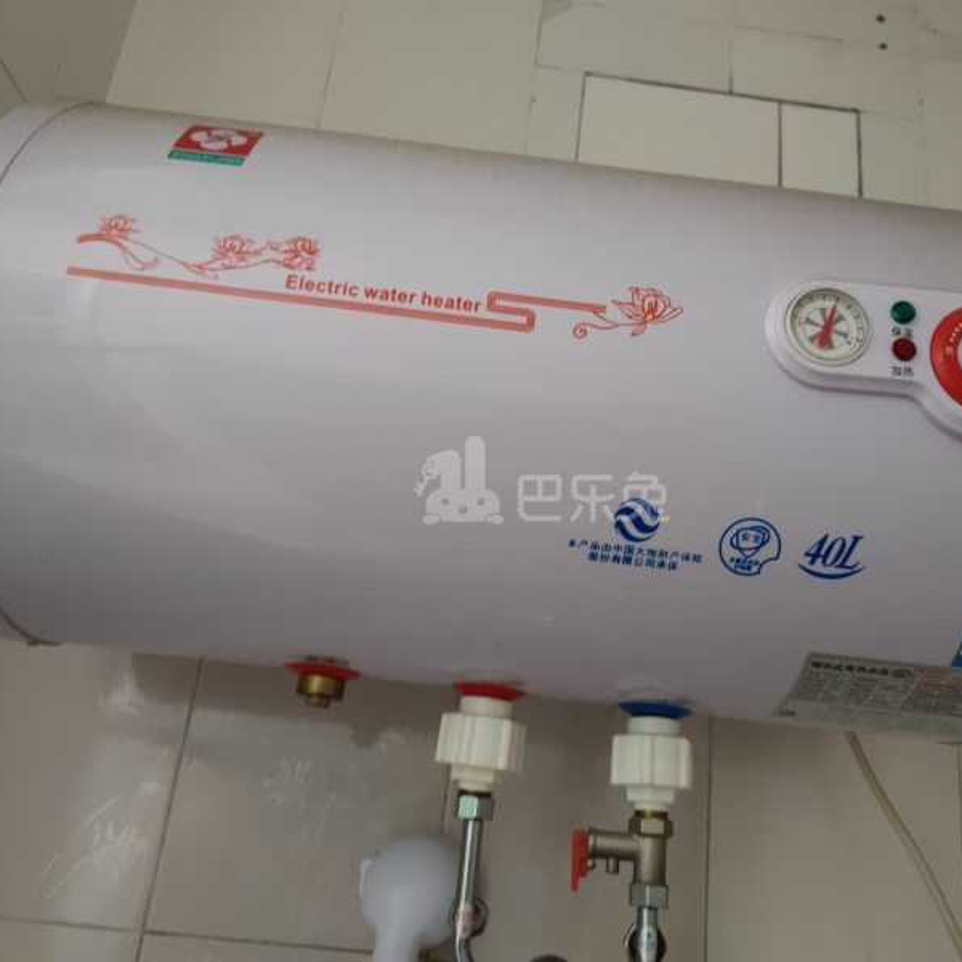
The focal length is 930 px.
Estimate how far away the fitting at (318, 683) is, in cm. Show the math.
Endpoints: (295, 674), (358, 674)
Real size ≈ 3.7 cm
Size in the image = 358 − 295 = 63 px
Distance = focal length × real size / size in the image = 930 × 3.7 / 63 = 54.6 cm
